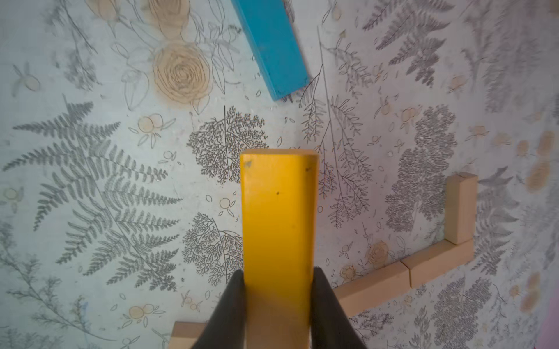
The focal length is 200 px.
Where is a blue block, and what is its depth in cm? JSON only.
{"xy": [263, 16], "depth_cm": 13.4}
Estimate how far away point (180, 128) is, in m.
0.150
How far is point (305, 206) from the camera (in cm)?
7.3
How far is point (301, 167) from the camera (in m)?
0.071
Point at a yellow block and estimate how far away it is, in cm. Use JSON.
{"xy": [278, 173], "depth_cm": 7.2}
